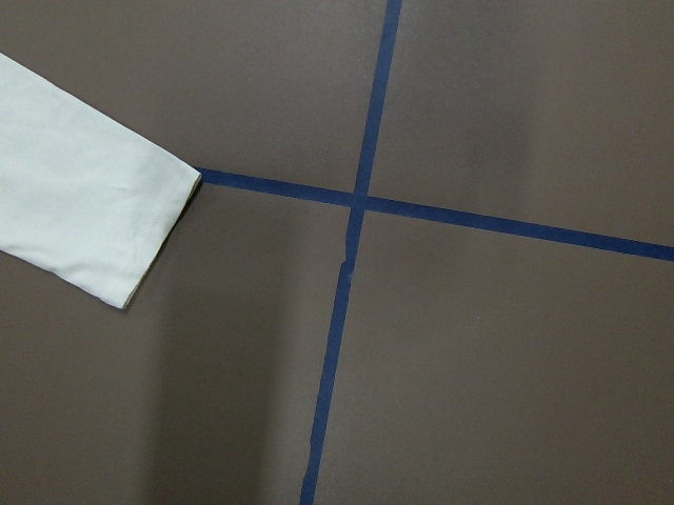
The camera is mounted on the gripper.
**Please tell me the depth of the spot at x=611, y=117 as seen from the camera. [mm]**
346 mm

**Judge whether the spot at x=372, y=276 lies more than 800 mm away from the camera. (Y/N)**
N

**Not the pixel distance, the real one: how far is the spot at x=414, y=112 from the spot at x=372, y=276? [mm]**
122 mm

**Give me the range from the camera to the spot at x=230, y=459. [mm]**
359 mm

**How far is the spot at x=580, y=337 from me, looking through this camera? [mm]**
351 mm

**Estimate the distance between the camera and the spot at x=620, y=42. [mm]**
344 mm

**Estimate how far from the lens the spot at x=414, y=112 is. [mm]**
349 mm

